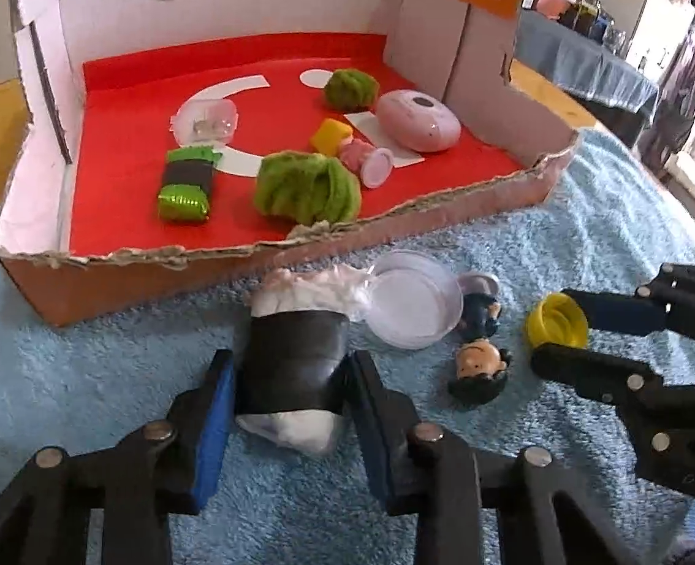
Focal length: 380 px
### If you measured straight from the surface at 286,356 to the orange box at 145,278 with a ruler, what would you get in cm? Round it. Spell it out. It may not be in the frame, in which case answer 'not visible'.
five centimetres

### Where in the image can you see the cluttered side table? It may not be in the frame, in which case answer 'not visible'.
580,54

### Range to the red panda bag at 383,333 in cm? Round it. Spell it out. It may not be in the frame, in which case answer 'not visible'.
not visible

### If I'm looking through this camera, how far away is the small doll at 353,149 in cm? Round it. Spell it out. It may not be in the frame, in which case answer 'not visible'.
nineteen centimetres

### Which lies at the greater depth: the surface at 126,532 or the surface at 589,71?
the surface at 589,71

